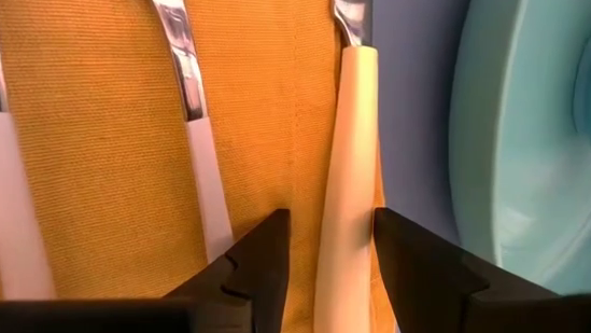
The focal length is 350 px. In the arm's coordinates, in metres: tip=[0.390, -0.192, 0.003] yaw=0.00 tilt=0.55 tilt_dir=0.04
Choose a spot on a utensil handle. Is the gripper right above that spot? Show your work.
Utensil handle: pixel (341, 296)
Going straight down, the gripper lands at: (328, 219)
Error right in the picture ≈ -0.006 m, ignoring height (the point only appears right of the landing spot because of the viewpoint)
Error up in the picture ≈ -0.017 m
Picture right, in the arm's axes = (cos(yaw), sin(yaw)) = (cos(0.00), sin(0.00)) = (1.000, 0.000)
Picture up, in the arm's axes = (-sin(yaw), cos(yaw)) = (0.000, 1.000)
Move = error right × picture right + error up × picture up = -0.006 × (1.000, 0.000) + (-0.017) × (0.000, 1.000) = (-0.006, -0.017) m
Goal = tip + move = (0.390, -0.192) + (-0.006, -0.017) = (0.384, -0.209) m
Distance to move = √((-0.006)² + (-0.017)²) = 0.018 m
Lined up (within 0.02 m)? 0.018 < 0.02, so yes
